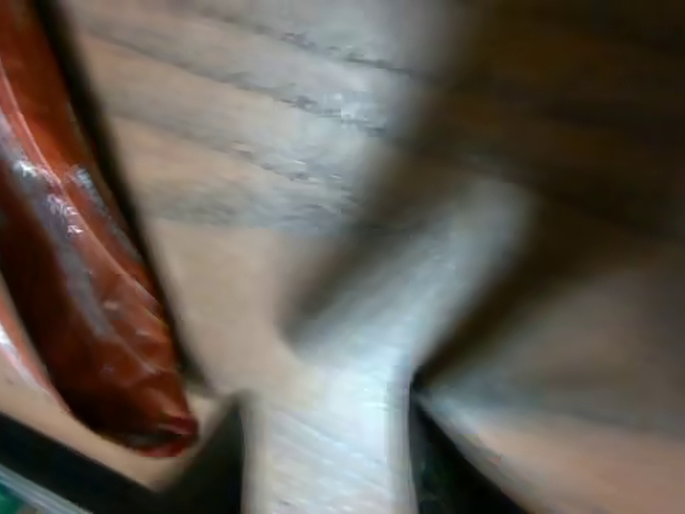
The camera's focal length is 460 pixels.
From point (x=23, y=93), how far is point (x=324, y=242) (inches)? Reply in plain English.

roughly 2.0 inches

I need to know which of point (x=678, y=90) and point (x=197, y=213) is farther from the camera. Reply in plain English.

Point (x=197, y=213) is more distant.

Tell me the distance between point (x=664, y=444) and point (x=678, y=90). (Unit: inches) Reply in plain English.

It comes to 2.4 inches.

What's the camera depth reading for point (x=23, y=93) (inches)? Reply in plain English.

I'd say 2.6 inches.

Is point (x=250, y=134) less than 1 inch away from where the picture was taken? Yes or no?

No.

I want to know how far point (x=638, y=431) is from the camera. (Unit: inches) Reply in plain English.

Point (x=638, y=431) sits about 3.2 inches away.

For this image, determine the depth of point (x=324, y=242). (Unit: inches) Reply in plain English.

The depth is 3.1 inches.

